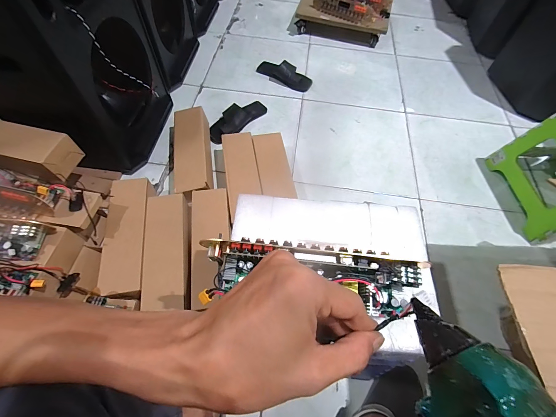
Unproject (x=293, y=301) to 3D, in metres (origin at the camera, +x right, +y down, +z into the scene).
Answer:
(0.008, 0.046, 0.135)

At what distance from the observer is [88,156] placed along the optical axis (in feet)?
2.268

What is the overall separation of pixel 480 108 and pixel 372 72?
432 millimetres

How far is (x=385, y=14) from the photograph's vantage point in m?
1.193

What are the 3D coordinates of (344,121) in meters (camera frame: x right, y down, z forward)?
(0.239, -0.312, 0.969)

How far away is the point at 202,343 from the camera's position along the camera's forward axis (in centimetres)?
14.3

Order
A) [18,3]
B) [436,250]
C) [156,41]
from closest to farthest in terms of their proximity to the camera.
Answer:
1. [18,3]
2. [436,250]
3. [156,41]

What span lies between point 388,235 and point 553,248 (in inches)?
28.07

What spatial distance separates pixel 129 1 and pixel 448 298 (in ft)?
3.656

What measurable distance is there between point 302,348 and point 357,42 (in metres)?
1.415

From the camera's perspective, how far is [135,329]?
16.4 cm

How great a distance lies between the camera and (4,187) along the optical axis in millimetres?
562

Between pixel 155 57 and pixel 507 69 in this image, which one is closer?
pixel 155 57

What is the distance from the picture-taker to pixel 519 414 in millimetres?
116

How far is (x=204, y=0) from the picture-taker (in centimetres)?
123.3

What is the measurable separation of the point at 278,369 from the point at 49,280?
2.017 feet

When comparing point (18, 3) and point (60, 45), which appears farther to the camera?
point (60, 45)

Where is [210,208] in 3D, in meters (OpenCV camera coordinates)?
(-0.176, 0.001, 0.706)

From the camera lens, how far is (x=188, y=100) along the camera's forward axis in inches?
39.03

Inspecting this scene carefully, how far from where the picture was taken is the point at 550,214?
2.353ft

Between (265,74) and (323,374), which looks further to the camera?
(265,74)

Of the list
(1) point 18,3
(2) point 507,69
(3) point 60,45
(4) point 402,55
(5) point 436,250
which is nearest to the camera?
(1) point 18,3

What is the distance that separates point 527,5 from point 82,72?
1510mm
